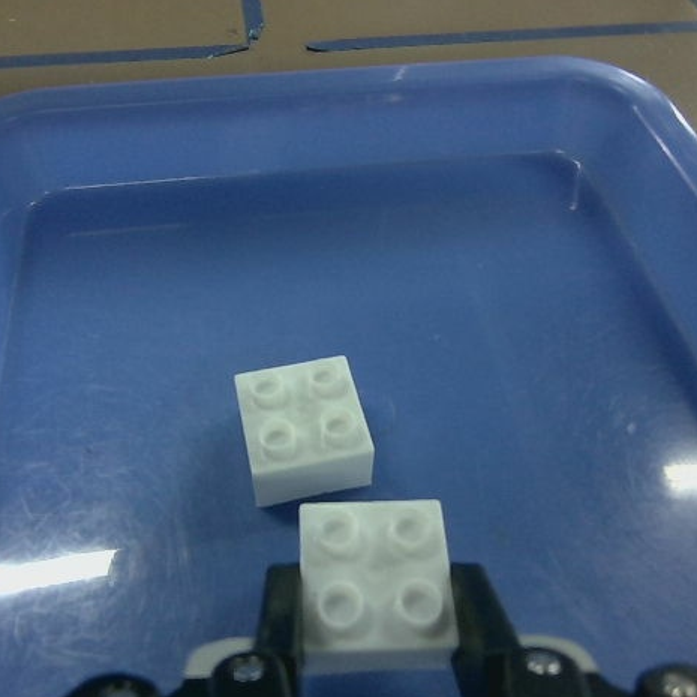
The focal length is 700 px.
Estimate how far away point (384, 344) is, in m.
0.23
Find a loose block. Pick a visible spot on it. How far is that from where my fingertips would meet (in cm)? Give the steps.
Where the fingertips would meet: at (375, 607), depth ~ 16.0 cm
Loose block: at (303, 426), depth ~ 18.2 cm
Ahead = object depth - fingertip depth = 18.2 - 16.0 = 2.2 cm
Right of the fingertips ~ -1.7 cm
Down from the fingertips ~ -4.0 cm
Total distance = sqrt(ahead**2 + right**2 + down**2) = sqrt(2.2**2 + (-1.7)**2 + (-4.0)**2) = 4.9 cm
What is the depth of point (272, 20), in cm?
35.1
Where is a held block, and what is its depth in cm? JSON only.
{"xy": [376, 580], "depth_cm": 14.5}
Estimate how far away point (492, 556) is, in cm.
18.2
